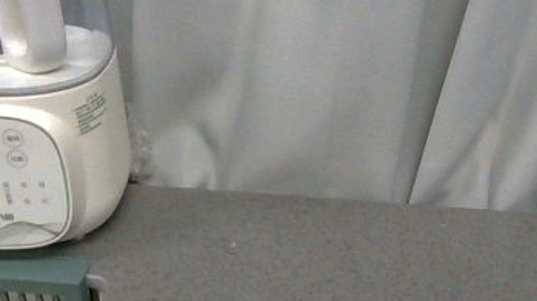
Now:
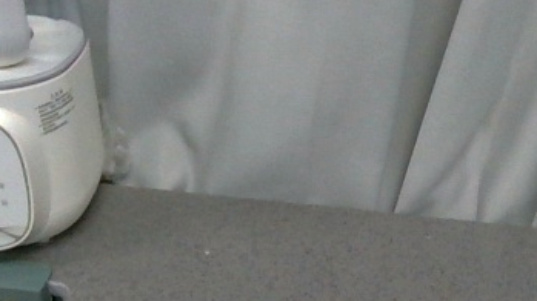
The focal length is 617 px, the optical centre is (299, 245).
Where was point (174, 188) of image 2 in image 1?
[197, 185]
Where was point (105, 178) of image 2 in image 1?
[131, 179]
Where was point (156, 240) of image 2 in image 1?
[184, 234]
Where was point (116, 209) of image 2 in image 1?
[143, 207]
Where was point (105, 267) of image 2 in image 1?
[138, 261]
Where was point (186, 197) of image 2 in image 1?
[210, 194]
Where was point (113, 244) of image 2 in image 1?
[143, 240]
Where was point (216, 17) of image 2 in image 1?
[235, 22]
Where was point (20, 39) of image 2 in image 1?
[58, 46]
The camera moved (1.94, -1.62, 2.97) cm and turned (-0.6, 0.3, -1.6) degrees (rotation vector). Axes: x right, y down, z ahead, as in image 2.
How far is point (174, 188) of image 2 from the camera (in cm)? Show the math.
In image 1: (197, 185)
Lens distortion: small
With the camera's turn undone = (197, 185) rotated by (0.6, -0.3, 1.6) degrees = (195, 176)
Disparity in x = 195 - 174 = 21 px
Pixels from centre = 195 - 299 = -104 px
Depth = (focal length × move right - pixels from centre × move ahead) / disparity = (617 × 1.94 - (-104) × 2.97) / 21 = (1196.98 - (-308.88)) / 21 = 1505.86 / 21 = 71.7 cm
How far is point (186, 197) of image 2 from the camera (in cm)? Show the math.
In image 1: (210, 194)
Lens distortion: small
With the camera's turn undone = (210, 194) rotated by (0.6, -0.3, 1.6) degrees = (208, 185)
Disparity in x = 208 - 186 = 22 px
Pixels from centre = 208 - 299 = -91 px
Depth = (focal length × move right - pixels from centre × move ahead) / disparity = (617 × 1.94 - (-91) × 2.97) / 22 = (1196.98 - (-270.27)) / 22 = 1467.25 / 22 = 66.7 cm
